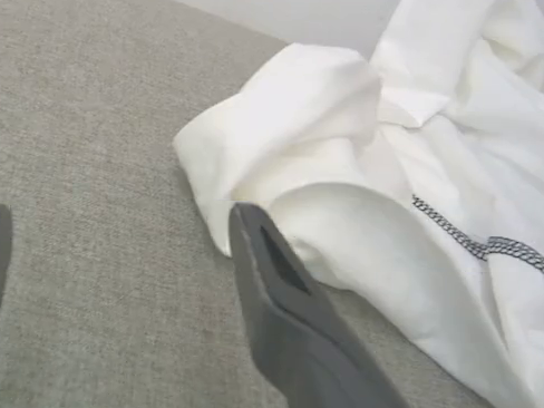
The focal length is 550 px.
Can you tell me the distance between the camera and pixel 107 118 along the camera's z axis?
0.219 meters

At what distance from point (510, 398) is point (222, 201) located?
4.66 inches

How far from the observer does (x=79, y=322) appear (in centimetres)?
15.3

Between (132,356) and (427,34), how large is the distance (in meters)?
0.265

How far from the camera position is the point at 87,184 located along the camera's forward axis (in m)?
0.188

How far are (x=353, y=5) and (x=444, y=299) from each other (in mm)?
412

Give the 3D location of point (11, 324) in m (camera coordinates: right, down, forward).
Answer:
(-0.071, 0.034, 0.141)

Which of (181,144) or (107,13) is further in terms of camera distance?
(107,13)

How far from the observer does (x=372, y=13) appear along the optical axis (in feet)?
1.815

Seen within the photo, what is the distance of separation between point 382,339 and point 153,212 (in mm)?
94

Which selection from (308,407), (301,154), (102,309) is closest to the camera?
(308,407)

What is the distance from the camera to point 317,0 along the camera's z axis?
0.536 meters

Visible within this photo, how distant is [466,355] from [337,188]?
0.260 ft

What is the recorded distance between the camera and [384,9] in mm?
551

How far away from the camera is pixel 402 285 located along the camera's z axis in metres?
0.196

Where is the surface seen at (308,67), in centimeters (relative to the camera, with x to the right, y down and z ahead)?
(1.1, -4.5, 18.4)

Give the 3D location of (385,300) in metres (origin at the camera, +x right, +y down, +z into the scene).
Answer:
(0.037, 0.032, 0.200)

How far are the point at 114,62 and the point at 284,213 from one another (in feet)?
0.422

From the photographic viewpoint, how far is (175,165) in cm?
22.0

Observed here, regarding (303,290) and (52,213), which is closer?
(303,290)

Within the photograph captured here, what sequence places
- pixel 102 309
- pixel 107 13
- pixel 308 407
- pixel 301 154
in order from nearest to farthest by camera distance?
pixel 308 407
pixel 102 309
pixel 301 154
pixel 107 13

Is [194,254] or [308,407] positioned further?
[194,254]

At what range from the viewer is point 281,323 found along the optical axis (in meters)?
0.084
